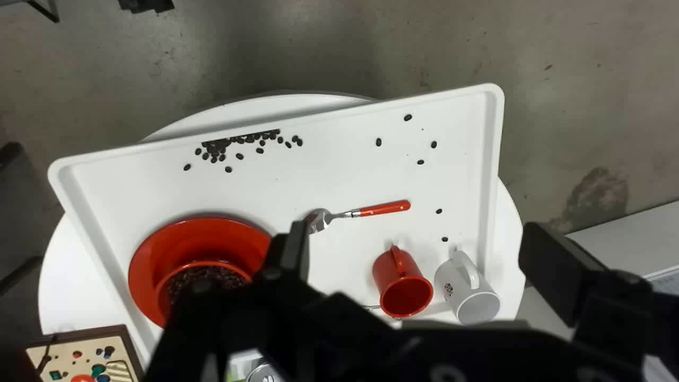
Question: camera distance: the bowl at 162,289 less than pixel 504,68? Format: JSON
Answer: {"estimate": true}

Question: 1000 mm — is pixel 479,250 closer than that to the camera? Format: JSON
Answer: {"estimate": true}

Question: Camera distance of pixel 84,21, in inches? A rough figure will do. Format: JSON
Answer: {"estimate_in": 46}

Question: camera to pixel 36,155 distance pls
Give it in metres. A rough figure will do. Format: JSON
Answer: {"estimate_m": 1.33}

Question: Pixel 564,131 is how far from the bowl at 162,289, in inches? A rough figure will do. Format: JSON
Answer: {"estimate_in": 67}

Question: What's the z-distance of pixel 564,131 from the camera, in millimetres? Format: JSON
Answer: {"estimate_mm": 1681}

